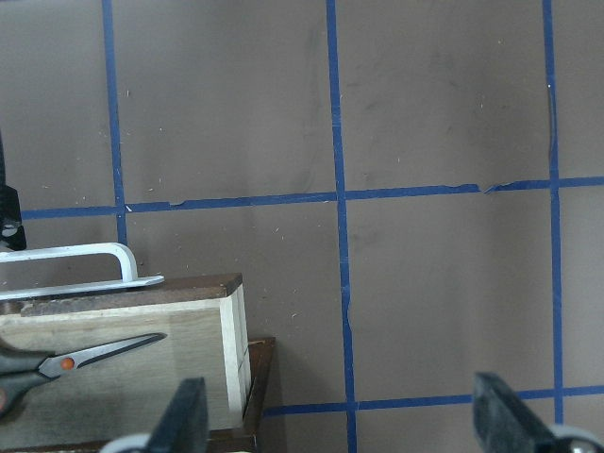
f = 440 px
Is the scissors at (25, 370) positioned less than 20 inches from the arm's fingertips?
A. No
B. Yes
B
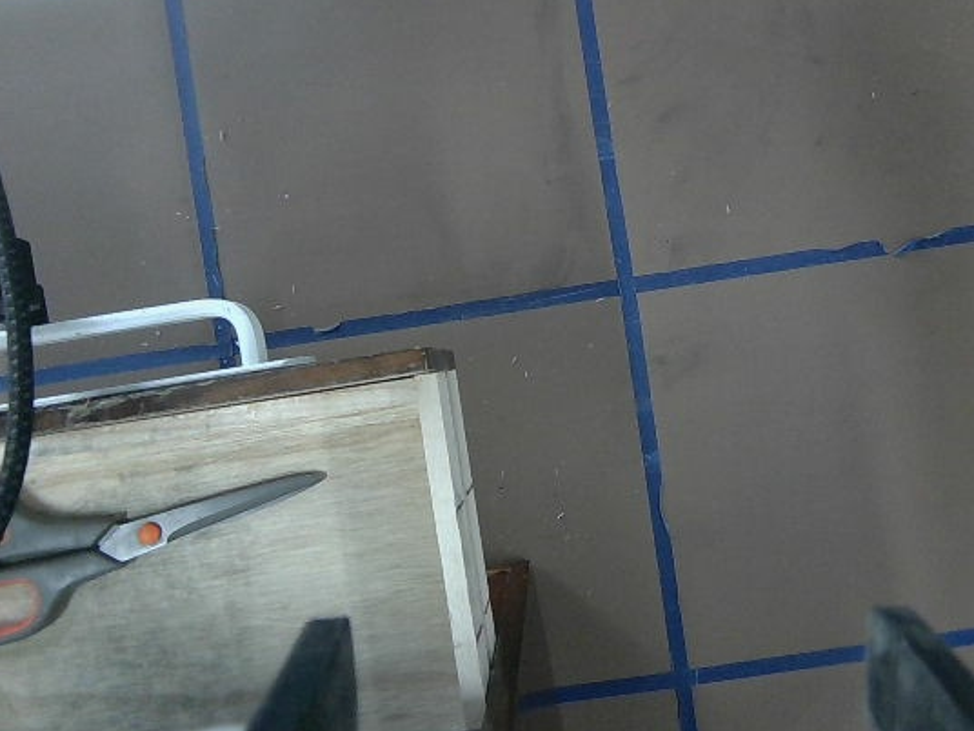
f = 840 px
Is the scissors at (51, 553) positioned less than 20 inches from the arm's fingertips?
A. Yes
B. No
A
